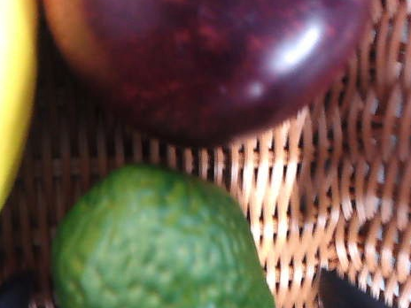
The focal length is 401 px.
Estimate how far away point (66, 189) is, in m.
0.136
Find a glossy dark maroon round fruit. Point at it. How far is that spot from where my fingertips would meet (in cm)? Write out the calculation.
Where the fingertips would meet: at (179, 278), depth ≈ 12.3 cm
Glossy dark maroon round fruit: at (214, 49), depth ≈ 7.5 cm
Forward = object depth - fingertip depth = 7.5 - 12.3 = -4.8 cm
Right of the fingertips ≈ 0.6 cm
Down from the fingertips ≈ -5.4 cm
Distance = √(forward² + right² + down²) = √((-4.8)² + 0.6² + (-5.4)²) = 7.2 cm
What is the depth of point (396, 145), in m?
0.129
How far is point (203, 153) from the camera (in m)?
0.140
